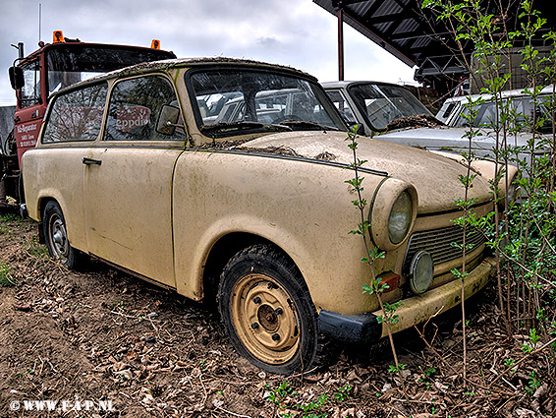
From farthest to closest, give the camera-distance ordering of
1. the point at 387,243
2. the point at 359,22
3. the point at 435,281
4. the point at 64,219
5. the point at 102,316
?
the point at 359,22
the point at 64,219
the point at 102,316
the point at 435,281
the point at 387,243

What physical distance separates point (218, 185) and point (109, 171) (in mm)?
1228

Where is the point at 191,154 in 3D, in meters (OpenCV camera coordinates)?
(-0.54, -0.34, 2.93)

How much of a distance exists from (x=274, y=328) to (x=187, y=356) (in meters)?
0.67

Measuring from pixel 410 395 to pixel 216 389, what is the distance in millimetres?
1018

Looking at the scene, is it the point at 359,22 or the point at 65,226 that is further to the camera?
the point at 359,22

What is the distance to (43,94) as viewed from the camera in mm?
6742

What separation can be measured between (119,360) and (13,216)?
6.29 m

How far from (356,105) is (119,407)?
4.32 m

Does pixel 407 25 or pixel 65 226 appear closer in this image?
pixel 65 226

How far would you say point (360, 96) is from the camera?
5.78 meters

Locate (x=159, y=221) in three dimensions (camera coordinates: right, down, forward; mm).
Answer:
(-774, 83, 3079)

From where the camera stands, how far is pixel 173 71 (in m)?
3.17

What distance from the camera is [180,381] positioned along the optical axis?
2.69 m

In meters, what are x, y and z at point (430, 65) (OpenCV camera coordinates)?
(5.22, -4.90, 16.17)

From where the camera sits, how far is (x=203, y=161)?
282cm

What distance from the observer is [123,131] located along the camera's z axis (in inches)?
142

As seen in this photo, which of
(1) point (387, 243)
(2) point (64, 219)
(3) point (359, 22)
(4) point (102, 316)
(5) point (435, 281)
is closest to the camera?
(1) point (387, 243)

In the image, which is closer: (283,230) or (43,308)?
(283,230)

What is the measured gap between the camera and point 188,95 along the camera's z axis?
3.08 metres

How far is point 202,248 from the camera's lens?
2.78 meters

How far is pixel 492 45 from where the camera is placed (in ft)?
7.96

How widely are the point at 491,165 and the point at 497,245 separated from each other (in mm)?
1253
